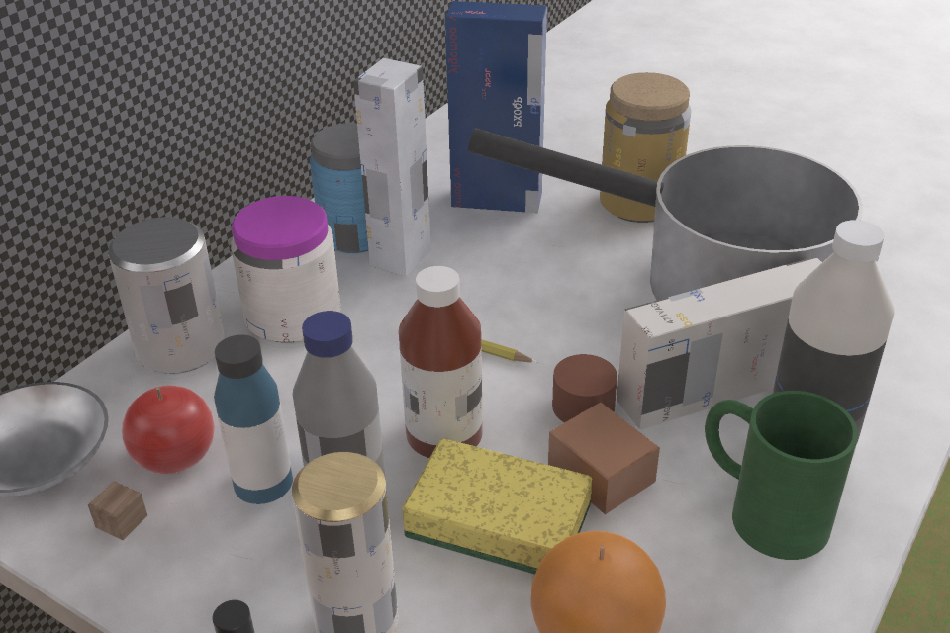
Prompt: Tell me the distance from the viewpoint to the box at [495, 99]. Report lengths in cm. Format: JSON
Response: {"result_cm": 100.9}

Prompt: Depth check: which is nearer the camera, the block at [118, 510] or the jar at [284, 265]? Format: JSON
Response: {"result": "block"}

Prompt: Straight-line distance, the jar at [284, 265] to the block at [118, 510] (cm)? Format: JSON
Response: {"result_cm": 23.3}

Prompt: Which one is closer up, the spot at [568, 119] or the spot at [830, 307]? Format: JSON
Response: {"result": "spot at [830, 307]"}

